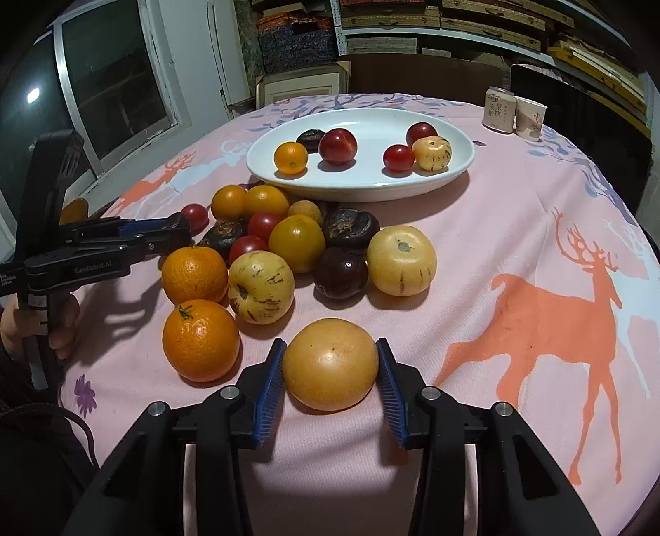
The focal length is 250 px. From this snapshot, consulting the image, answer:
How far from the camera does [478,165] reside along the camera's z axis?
0.829 feet

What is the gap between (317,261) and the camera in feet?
0.502

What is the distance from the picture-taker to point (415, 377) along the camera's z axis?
86mm

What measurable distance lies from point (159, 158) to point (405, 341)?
4.897 feet

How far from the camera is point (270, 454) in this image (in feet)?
0.309

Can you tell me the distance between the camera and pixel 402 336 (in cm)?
12.9

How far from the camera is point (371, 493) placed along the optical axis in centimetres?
8.1

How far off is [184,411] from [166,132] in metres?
1.532

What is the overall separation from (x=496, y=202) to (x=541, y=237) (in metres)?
0.067

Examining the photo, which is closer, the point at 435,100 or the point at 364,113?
the point at 364,113

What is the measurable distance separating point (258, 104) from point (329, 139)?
158.2 centimetres

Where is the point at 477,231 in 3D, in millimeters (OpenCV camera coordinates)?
(115, -39, 174)

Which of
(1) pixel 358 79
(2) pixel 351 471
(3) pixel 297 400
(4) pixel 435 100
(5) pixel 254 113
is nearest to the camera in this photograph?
(2) pixel 351 471

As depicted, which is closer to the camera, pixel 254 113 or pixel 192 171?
pixel 192 171

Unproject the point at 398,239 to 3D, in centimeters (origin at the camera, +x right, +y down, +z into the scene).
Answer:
(3.7, -2.3, 13.9)

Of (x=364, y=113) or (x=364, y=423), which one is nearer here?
(x=364, y=423)

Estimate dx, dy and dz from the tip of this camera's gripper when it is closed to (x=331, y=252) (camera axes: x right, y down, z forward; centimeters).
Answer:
(-0.1, -5.3, 2.0)

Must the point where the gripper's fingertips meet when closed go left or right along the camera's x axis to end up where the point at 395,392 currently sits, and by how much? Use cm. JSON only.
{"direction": "right", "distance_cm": 2.1}

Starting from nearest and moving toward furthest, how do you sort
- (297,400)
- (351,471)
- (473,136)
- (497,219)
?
(351,471), (297,400), (497,219), (473,136)

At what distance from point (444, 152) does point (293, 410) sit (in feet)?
0.799

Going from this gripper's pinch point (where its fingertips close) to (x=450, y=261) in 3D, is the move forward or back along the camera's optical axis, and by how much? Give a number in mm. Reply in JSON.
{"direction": "forward", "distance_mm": 30}

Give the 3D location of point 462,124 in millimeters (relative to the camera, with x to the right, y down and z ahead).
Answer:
(247, -296, 367)

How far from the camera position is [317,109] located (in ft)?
1.523

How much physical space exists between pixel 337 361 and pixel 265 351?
2.17 inches

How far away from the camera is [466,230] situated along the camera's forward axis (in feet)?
0.579

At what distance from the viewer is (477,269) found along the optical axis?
0.149m

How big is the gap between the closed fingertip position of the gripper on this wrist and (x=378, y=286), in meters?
0.044
